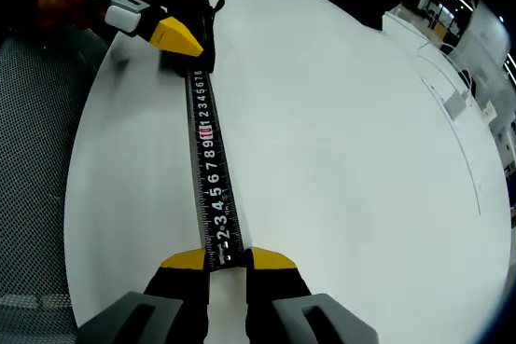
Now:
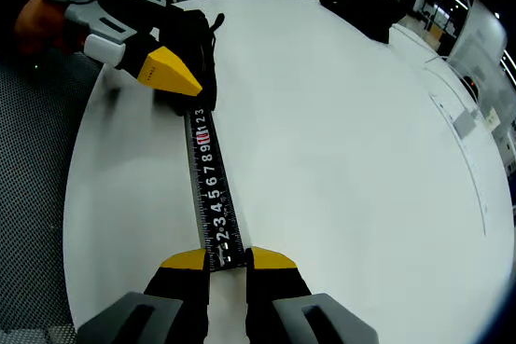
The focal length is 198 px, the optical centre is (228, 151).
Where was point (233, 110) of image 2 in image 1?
[229, 76]
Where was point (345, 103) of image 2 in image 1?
[333, 75]
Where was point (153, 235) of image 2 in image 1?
[152, 178]
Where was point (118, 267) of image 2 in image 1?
[116, 211]
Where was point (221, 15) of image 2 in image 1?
[222, 0]
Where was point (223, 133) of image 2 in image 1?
[219, 93]
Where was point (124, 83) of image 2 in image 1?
[131, 56]
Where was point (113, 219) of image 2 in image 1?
[116, 167]
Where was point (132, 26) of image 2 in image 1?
[145, 1]
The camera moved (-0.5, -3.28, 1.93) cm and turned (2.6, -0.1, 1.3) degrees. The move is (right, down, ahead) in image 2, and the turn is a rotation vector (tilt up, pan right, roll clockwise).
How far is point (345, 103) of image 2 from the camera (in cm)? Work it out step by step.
Match in image 1: (333, 75)
Lens distortion: too large to triangulate
Depth ≈ 18.9 cm
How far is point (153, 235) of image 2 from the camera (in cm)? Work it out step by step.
Match in image 1: (152, 178)
Lens distortion: too large to triangulate
Depth ≈ 13.2 cm
